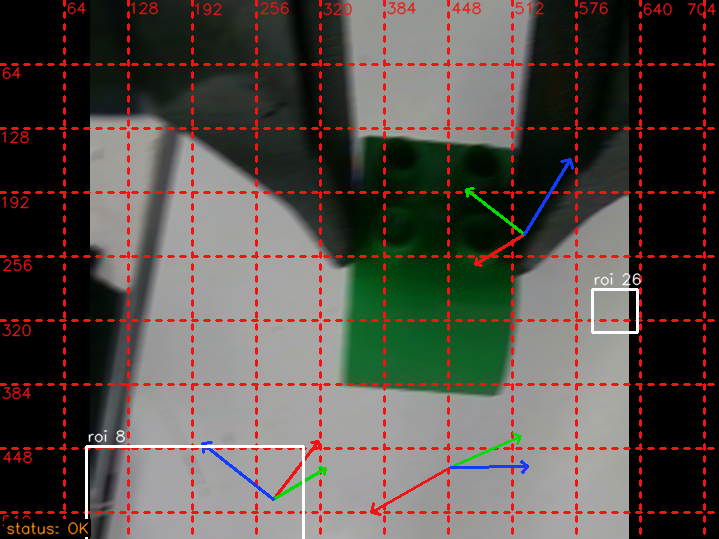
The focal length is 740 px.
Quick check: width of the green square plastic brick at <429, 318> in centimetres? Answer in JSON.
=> {"answer_cm": 3.1}
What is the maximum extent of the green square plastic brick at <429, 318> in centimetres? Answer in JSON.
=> {"answer_cm": 4.9}
